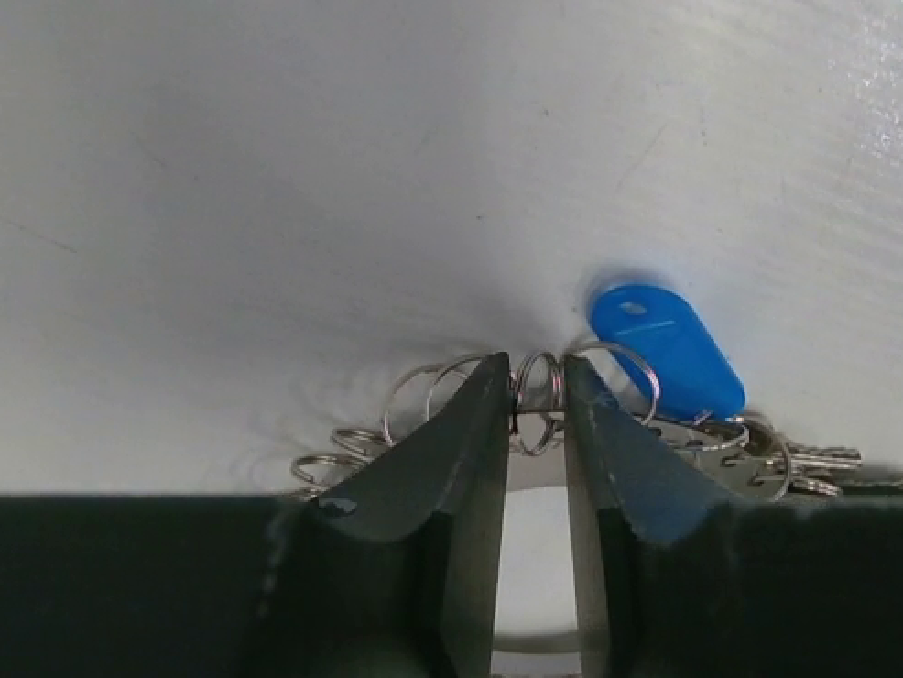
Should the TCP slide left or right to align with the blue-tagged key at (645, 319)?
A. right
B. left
A
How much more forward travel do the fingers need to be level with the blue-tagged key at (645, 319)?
8 millimetres
